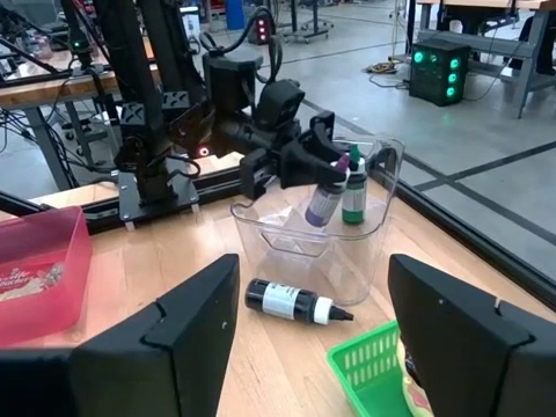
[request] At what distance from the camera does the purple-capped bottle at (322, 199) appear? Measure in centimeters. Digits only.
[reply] 48.4
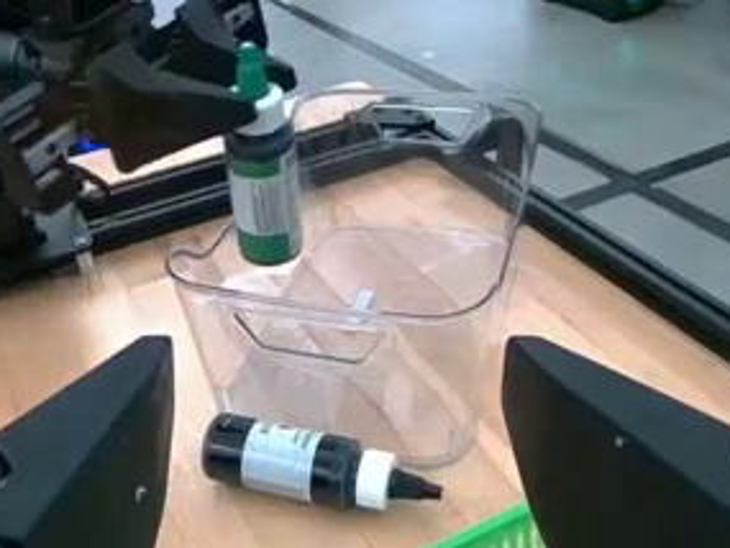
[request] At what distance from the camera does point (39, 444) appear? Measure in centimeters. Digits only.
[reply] 7.0
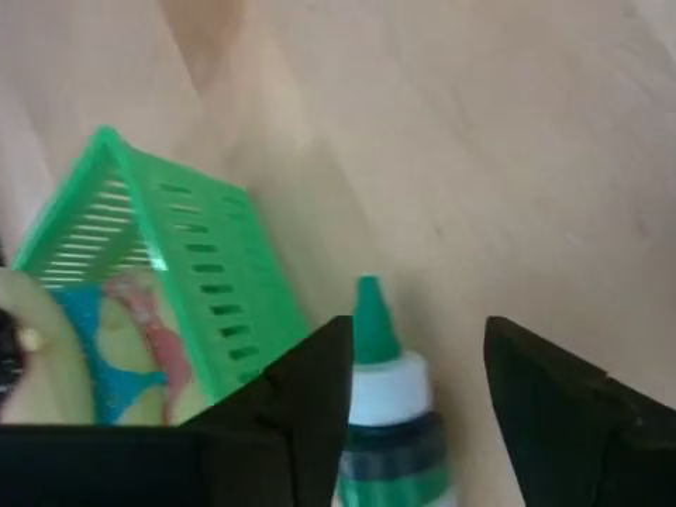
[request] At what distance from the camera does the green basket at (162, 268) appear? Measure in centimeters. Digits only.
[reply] 12.7
